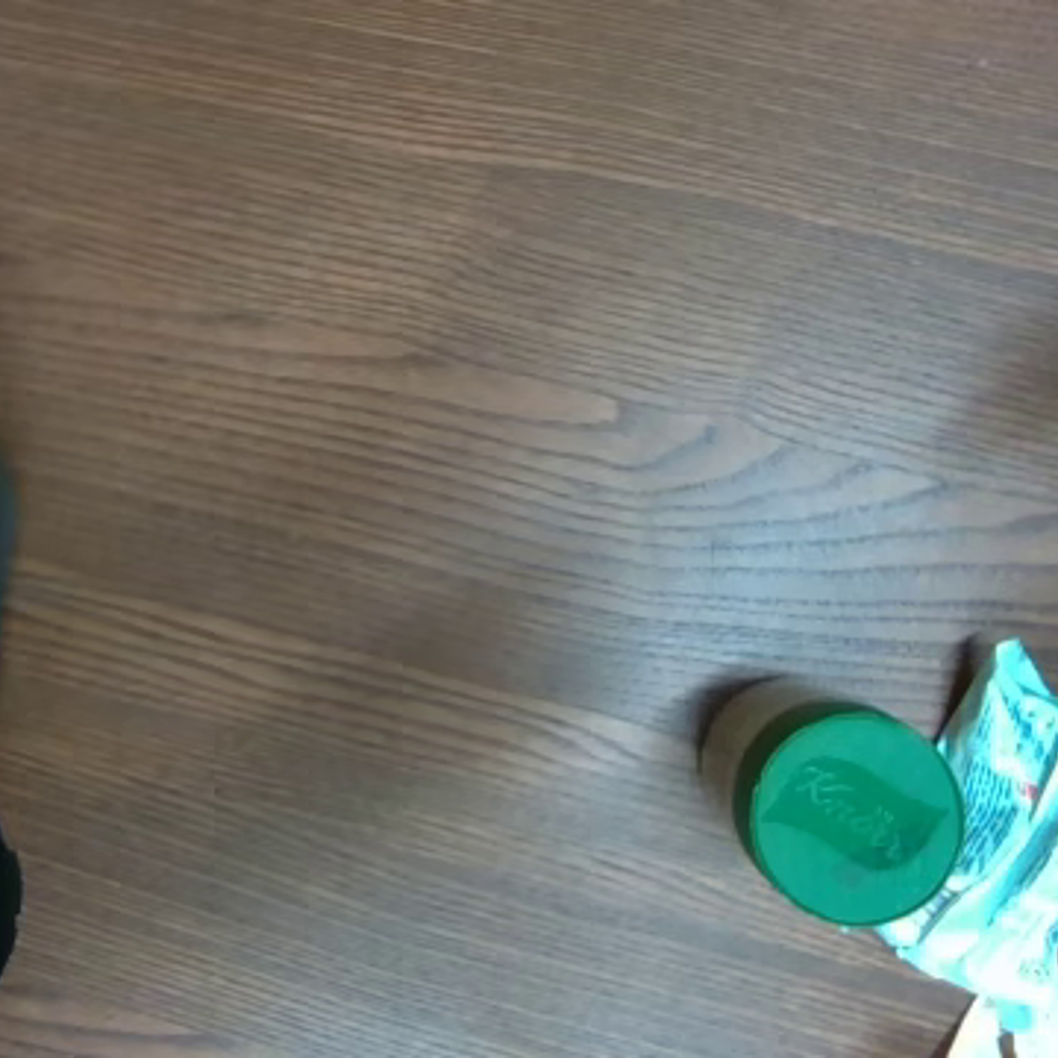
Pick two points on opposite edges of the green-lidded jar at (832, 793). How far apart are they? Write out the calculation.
Real size ≈ 6.2 cm
Endpoints: (772, 884), (885, 715)
Size in pixels = √((885 - 772)² + (884 - 715)²) = 203 px
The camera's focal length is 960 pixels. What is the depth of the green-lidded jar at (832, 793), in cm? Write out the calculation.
Distance = focal length × real size / size in pixels = 960 × 6.2 / 203 = 29.3 cm
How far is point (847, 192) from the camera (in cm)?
38.3
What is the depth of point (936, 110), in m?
0.38
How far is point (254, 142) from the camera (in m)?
0.39
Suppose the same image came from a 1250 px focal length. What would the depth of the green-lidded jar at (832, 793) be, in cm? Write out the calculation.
Distance = focal length × real size / size in pixels = 1250 × 6.2 / 203 = 38.2 cm
